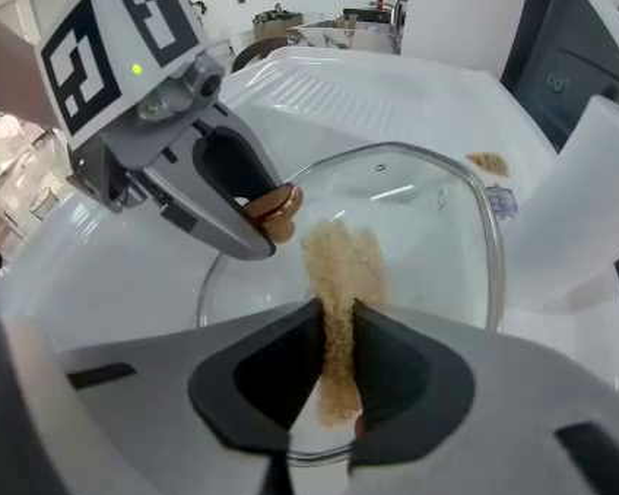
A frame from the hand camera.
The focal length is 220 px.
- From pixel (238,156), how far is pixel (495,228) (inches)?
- About 8 inches, straight-line.
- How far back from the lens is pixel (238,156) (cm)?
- I'd estimate 17 centimeters.
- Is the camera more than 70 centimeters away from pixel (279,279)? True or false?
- False.
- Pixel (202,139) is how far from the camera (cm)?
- 13 centimeters from the camera.
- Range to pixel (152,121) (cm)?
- Pixel (152,121) sits about 10 centimeters away.
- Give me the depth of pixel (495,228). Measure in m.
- Somewhere near 0.11 meters.
